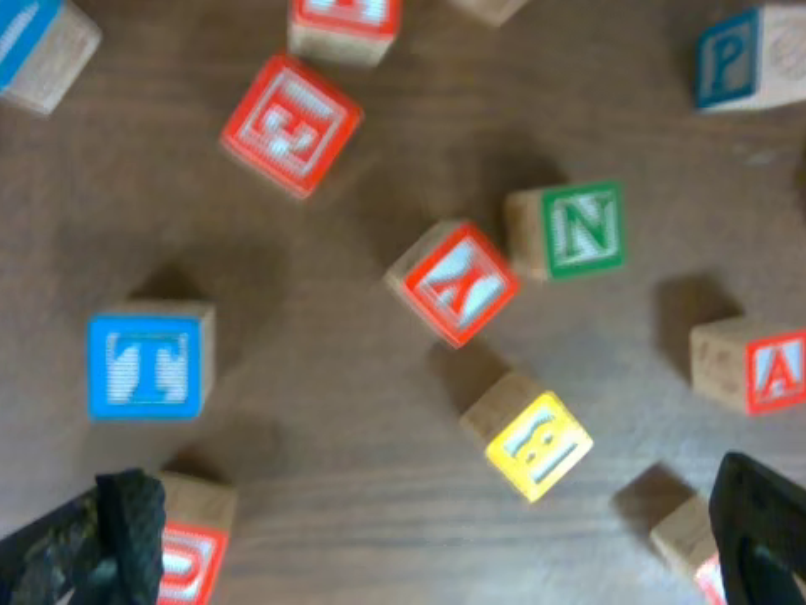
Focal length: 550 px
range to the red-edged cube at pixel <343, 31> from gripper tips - 13.2 cm
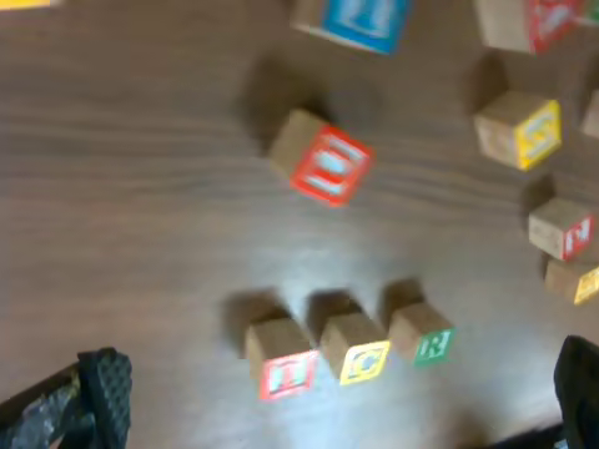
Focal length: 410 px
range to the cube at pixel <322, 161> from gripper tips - 9.7 cm
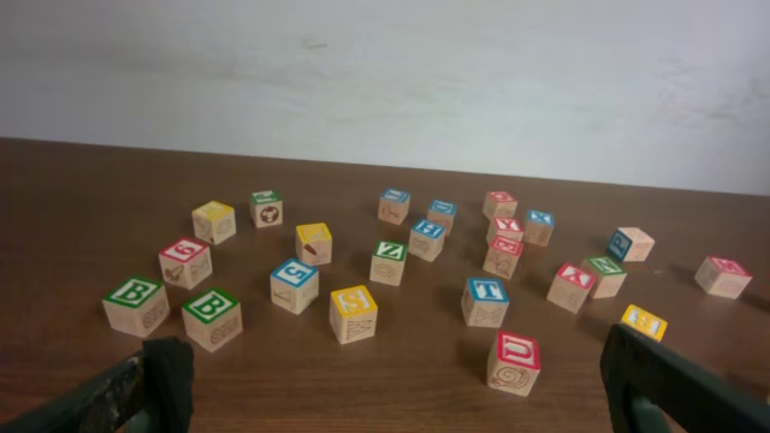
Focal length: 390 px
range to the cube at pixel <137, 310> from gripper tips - 25.8 cm
